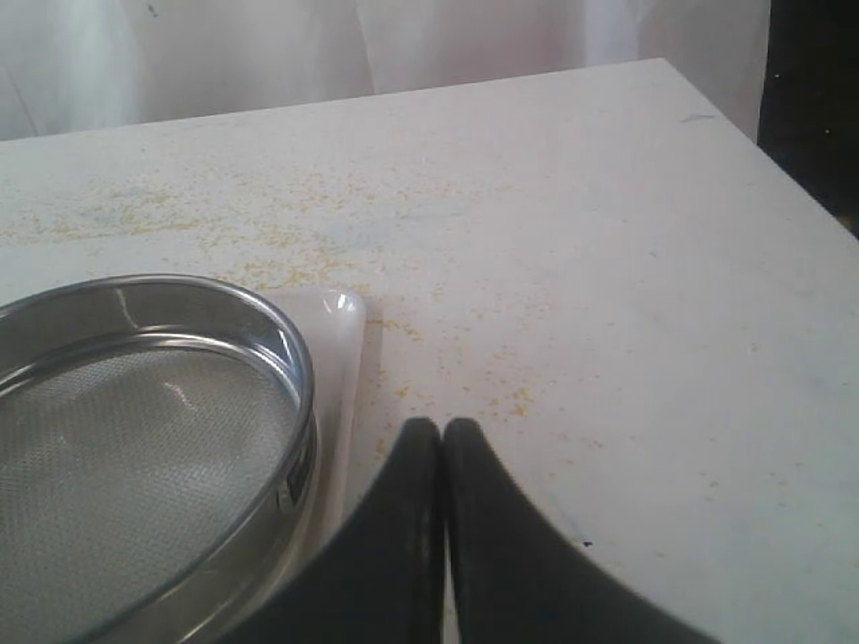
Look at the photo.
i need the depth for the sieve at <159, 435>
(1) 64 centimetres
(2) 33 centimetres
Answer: (2) 33 centimetres
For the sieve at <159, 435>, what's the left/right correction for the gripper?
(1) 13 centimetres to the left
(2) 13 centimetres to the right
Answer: (1) 13 centimetres to the left
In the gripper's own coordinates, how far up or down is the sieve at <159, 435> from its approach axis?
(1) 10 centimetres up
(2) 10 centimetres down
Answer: (2) 10 centimetres down
